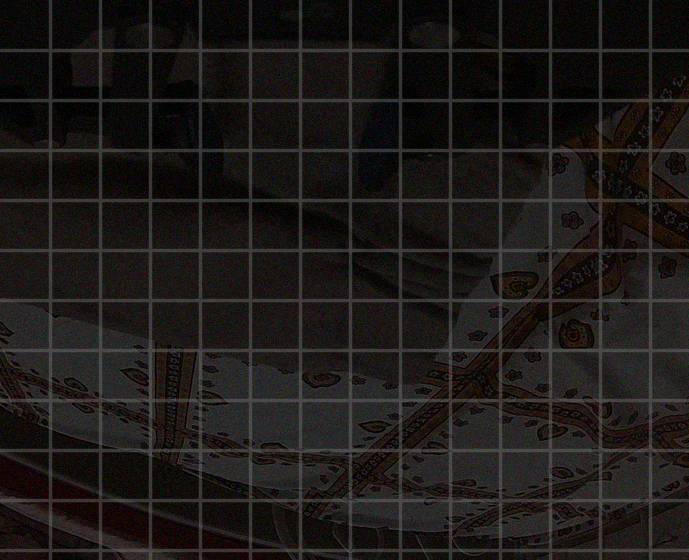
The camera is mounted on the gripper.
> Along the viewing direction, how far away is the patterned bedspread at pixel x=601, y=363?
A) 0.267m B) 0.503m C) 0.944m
A
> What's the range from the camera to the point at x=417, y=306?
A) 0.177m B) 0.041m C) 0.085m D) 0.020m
A
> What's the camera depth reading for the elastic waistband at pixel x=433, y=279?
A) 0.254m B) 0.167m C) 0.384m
B
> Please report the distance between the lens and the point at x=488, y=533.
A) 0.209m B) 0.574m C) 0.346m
B
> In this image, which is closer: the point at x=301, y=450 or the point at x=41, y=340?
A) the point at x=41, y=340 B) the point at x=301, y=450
A
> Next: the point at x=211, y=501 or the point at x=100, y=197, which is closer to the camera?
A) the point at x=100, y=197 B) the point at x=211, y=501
A
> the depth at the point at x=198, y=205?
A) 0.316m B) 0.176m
B
